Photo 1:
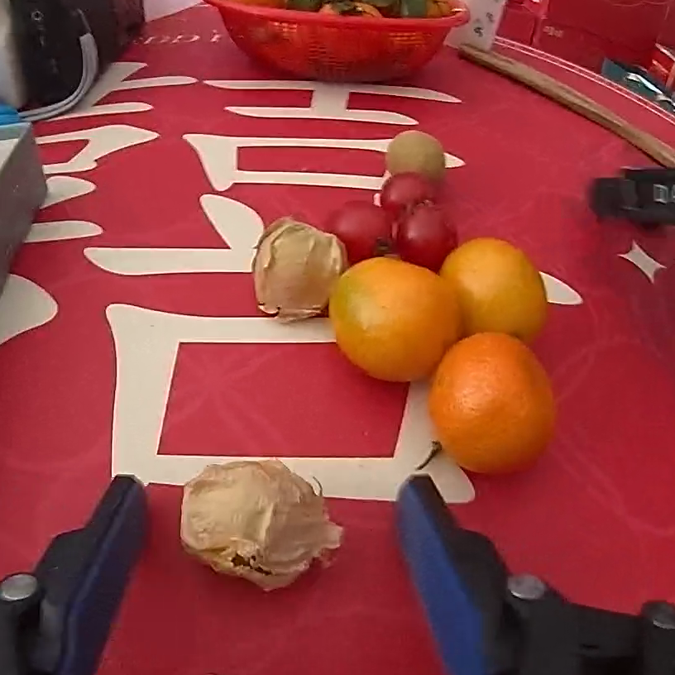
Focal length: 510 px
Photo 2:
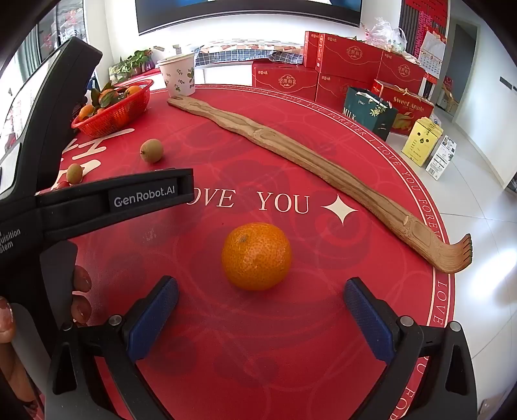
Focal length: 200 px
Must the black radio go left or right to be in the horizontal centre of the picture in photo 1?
right
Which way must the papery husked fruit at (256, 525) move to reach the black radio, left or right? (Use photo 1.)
left
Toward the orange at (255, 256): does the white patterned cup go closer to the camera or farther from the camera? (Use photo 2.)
closer
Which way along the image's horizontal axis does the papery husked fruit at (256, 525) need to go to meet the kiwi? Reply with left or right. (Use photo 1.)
right
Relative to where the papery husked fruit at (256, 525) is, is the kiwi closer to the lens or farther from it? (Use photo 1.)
farther
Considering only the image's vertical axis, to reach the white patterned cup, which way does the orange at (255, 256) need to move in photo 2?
up
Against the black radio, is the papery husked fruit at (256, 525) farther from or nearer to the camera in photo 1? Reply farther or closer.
closer
